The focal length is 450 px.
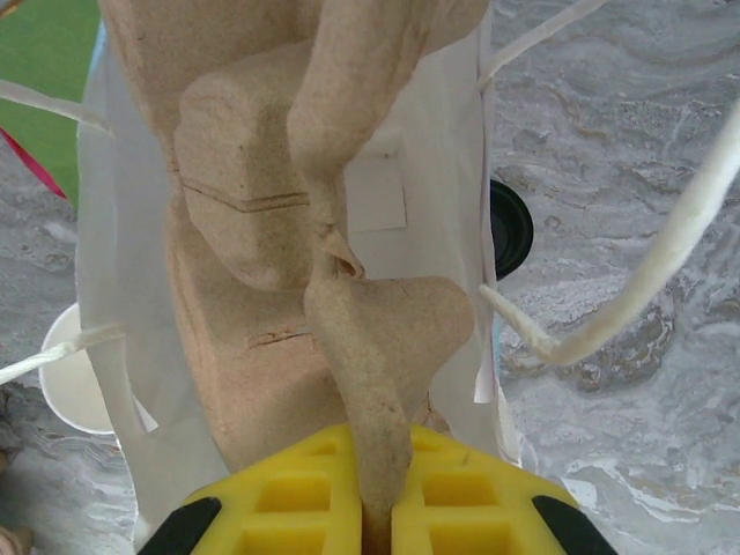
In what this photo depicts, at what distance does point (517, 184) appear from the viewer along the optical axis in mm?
407

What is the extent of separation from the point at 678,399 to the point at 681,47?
32.7cm

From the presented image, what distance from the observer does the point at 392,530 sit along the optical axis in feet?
0.198

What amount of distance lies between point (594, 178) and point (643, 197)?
0.156 ft

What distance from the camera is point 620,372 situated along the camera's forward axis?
1.292 feet

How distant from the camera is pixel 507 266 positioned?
371 mm

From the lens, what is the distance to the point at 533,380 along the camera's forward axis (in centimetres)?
39.1

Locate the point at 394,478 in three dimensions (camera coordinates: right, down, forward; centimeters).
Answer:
(0.3, 2.7, 6.2)

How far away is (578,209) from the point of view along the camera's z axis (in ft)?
1.334

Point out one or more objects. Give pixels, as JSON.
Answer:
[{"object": "cardboard cup carrier", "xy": [278, 231]}]

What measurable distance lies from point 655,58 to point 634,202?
0.142m

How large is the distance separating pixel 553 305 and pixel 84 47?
0.437 metres

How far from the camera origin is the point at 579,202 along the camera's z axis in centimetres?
40.7

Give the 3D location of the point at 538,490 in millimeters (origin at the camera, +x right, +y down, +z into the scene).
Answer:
(24, 31, 64)

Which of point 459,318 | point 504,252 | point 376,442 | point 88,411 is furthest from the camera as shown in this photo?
point 504,252

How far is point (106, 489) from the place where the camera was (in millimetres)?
375

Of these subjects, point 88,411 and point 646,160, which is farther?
point 646,160

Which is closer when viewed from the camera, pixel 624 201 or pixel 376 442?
pixel 376 442
